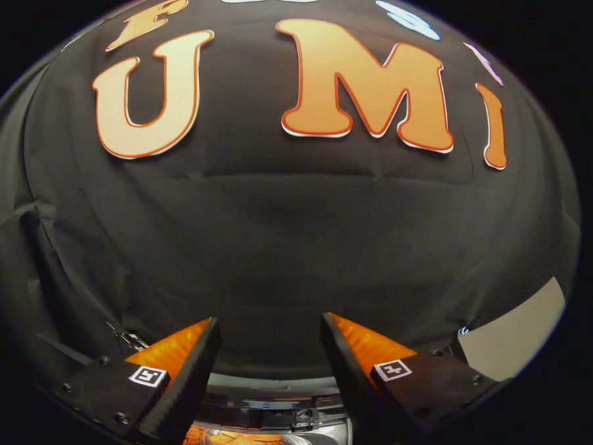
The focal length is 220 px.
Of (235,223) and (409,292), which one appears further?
(409,292)

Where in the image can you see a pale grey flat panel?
[513, 332]

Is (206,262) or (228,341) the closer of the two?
(206,262)

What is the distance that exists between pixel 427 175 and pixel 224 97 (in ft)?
1.346

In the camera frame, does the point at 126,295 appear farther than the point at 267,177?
Yes

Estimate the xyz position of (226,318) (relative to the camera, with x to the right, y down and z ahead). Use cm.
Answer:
(-18.4, 29.9, 51.4)

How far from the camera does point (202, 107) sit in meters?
0.299

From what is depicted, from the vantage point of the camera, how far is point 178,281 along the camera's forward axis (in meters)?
0.458

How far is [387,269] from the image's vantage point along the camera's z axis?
1.510 ft

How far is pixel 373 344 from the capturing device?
98 millimetres

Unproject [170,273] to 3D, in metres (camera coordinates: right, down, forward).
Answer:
(-0.303, 0.142, 0.448)

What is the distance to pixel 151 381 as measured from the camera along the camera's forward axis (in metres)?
0.047

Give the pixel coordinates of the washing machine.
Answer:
(273, 401)

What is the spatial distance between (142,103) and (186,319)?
65.7 cm

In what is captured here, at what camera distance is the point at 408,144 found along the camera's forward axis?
1.120 ft

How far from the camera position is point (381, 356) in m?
0.084

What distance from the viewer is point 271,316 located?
0.511m

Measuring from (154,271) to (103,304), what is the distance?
0.301 meters

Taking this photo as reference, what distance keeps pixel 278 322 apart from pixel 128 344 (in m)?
0.645
